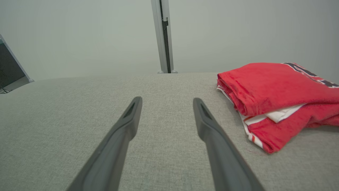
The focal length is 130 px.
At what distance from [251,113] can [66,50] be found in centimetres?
94.4

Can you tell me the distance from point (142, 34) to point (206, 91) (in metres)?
0.498

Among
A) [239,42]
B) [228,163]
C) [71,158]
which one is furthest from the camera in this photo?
[239,42]

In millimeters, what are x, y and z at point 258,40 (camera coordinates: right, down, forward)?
(408, -241, 582)

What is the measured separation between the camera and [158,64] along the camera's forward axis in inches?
28.19

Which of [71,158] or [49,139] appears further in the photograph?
[49,139]

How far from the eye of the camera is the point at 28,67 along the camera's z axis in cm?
83.1

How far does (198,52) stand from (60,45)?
2.554 feet

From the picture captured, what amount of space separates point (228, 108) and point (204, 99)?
5.1 cm

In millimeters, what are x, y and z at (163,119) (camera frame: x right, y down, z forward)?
(-10, 46, 232)

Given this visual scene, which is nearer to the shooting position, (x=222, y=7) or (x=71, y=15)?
(x=222, y=7)

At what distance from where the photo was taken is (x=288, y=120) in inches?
6.64

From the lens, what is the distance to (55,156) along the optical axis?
191mm

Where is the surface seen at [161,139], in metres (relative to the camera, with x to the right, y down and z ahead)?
(-0.012, 0.071, 0.197)

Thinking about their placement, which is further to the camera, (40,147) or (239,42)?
(239,42)

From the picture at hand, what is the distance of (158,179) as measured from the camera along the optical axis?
154mm

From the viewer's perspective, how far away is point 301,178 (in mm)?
137

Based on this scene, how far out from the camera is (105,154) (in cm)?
6.0

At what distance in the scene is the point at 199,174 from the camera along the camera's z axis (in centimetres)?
15.3

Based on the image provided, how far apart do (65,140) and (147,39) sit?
0.566 metres

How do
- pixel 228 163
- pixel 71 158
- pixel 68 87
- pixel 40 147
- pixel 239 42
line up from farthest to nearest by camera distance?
pixel 239 42 → pixel 68 87 → pixel 40 147 → pixel 71 158 → pixel 228 163

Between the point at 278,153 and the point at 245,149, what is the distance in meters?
0.042

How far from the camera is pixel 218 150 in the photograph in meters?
0.068
